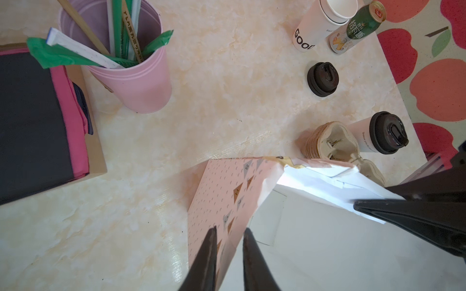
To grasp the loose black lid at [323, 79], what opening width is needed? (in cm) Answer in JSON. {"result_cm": 8.6}
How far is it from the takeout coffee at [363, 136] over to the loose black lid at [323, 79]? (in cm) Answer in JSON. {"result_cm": 16.6}
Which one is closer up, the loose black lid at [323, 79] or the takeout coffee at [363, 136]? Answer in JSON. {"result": "takeout coffee"}
